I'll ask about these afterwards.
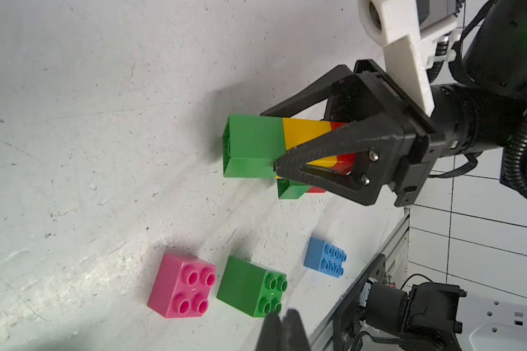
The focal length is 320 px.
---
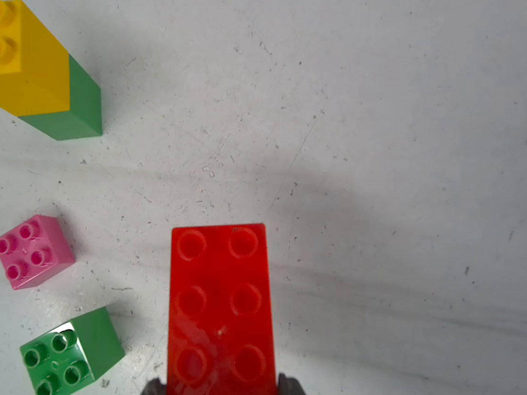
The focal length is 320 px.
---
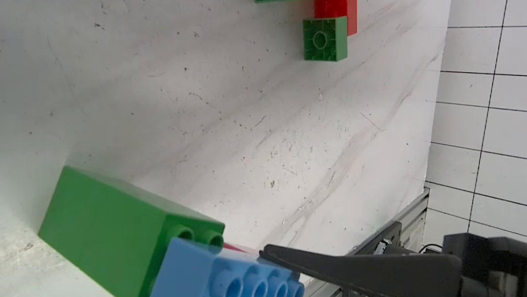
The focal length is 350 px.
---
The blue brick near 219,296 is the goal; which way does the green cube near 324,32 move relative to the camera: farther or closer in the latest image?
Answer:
closer
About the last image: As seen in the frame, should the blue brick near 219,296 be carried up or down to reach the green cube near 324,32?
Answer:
up
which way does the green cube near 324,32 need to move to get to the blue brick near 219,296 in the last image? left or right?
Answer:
left
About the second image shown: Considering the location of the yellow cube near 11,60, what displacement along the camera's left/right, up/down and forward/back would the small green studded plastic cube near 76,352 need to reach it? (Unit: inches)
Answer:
0.7 inches to the left; 5.0 inches up; 0.9 inches back
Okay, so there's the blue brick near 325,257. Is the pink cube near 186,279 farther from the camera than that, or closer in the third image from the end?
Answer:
closer
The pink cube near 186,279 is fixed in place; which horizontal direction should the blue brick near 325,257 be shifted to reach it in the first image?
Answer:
left
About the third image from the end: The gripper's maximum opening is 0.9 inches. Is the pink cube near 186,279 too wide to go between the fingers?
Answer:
yep
